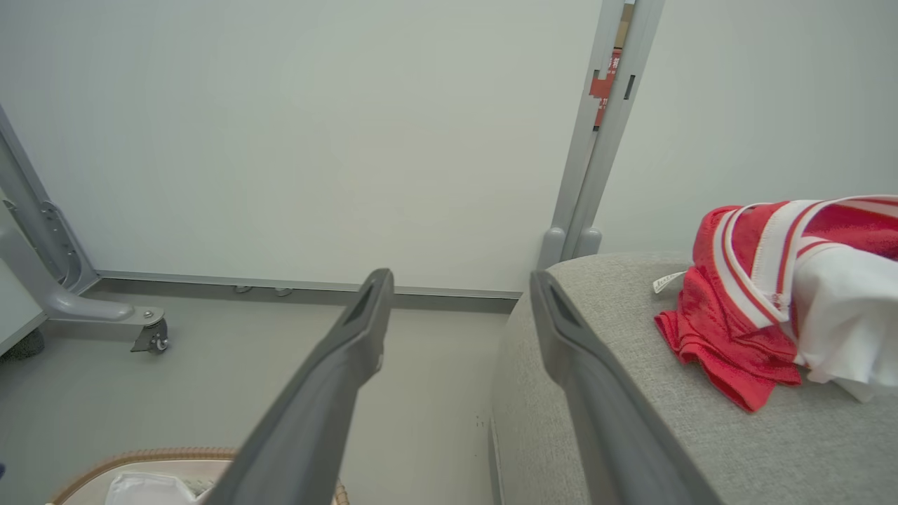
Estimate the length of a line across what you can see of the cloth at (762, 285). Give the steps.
Physical size ≈ 13.2 cm
Endpoints: (701, 366), (828, 200)
Size in the image = √((828 - 701)² + (366 - 200)²) = 209 px
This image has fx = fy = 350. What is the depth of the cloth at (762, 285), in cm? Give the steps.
Distance = focal length × physical size / size in the image = 350 × 13.2 / 209 = 22.1 cm
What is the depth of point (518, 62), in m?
0.502
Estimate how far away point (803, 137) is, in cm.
54.5
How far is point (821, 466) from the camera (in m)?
0.174
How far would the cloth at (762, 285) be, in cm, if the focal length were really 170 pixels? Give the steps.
Distance = focal length × physical size / size in the image = 170 × 13.2 / 209 = 10.7 cm
